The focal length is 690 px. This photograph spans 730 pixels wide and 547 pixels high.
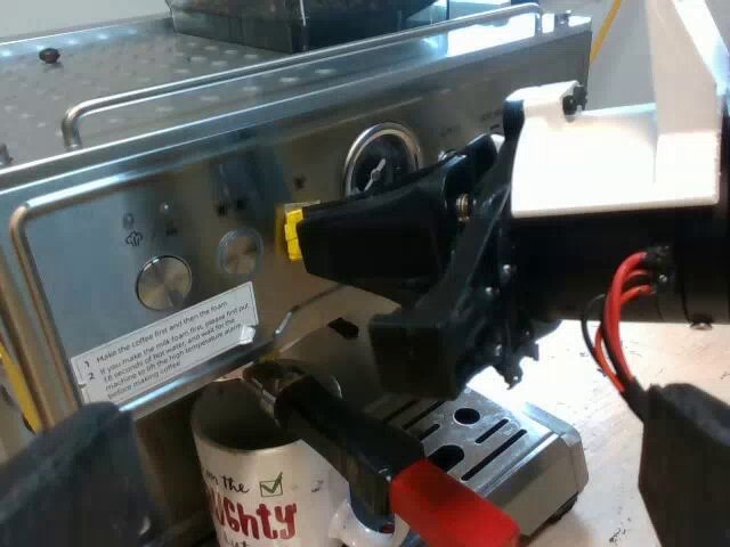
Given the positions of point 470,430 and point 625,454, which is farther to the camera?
point 625,454

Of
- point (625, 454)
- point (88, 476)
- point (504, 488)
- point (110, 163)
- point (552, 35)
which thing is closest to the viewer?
point (88, 476)

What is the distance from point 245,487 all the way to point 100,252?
6.82 inches

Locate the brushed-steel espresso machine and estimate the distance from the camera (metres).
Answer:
(171, 171), 0.223 metres

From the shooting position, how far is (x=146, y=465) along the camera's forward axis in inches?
15.33

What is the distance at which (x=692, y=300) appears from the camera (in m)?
0.206

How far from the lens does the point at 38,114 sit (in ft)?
0.804

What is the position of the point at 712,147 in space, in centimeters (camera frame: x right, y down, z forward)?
(9.3, -3.9, 19.2)

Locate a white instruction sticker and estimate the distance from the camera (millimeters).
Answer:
(165,348), 243 millimeters

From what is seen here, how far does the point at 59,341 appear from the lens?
0.707 ft

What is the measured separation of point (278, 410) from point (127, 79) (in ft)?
0.507

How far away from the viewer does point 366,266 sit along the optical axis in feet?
0.813

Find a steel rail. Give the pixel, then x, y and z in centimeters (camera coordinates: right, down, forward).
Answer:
[286, 62], at (-3.4, -8.9, 26.9)

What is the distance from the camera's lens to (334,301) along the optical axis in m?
0.293

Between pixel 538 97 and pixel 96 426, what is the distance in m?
0.167

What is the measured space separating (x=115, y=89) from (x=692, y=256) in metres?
0.220

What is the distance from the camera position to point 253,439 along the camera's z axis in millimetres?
348

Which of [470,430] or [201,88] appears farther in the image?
[470,430]

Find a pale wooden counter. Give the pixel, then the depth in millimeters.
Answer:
[593, 388], 602 millimeters

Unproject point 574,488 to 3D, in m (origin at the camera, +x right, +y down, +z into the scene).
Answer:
(0.137, 0.136, 0.479)

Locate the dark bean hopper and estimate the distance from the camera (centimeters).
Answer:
(262,18), 33.0 centimeters

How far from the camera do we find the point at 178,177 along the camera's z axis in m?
0.225
